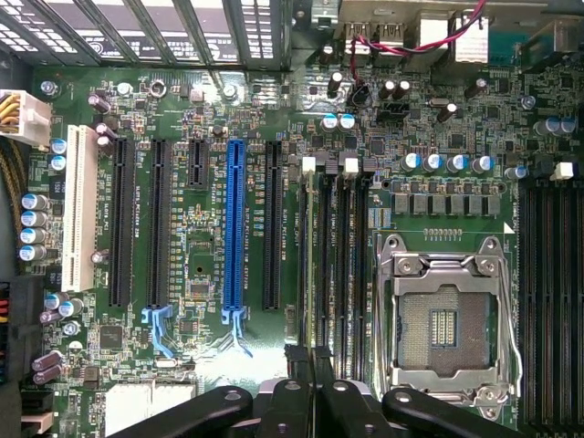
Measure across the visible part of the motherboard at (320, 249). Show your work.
Actual size ≈ 27.2 cm
Opposite edges: (21, 253), (518, 248)
Size in the image = √((518 - 21)² + (253 - 248)²) = 497 px
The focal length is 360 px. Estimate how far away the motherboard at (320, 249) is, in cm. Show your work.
Depth = focal length · actual size / size in the image = 360 · 27.2 / 497 = 19.7 cm
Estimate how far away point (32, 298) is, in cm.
18.3
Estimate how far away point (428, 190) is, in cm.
20.2
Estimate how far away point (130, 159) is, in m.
0.196
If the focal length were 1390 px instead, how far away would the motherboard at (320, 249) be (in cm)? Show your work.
Depth = focal length · actual size / size in the image = 1390 · 27.2 / 497 = 76.1 cm
